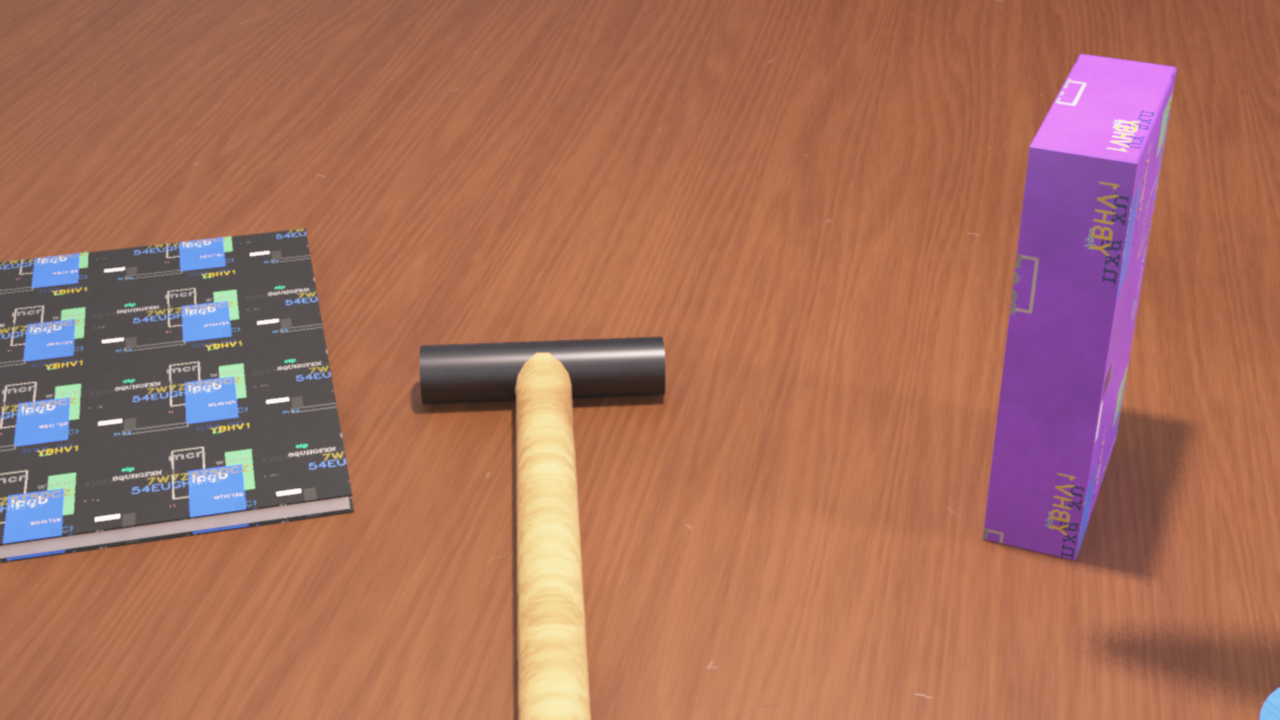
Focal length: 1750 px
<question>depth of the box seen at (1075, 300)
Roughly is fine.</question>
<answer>64 cm.</answer>
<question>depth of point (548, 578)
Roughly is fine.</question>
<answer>65 cm.</answer>
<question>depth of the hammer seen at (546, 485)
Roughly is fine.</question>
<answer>70 cm.</answer>
